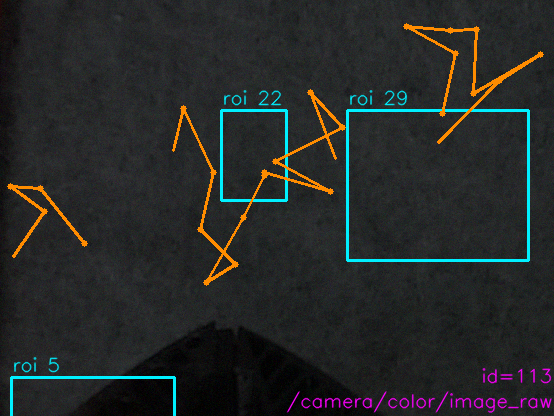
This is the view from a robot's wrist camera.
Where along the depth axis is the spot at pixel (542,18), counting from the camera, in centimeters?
14.5
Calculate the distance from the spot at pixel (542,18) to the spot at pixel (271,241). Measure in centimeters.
6.7
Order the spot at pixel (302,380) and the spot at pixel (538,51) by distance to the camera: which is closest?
spot at pixel (302,380)
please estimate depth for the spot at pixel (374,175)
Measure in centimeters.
14.0
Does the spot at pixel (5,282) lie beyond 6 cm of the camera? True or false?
True.
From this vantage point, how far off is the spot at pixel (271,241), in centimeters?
13.7
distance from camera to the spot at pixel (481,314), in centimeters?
13.9
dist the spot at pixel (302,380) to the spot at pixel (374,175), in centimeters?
4.8
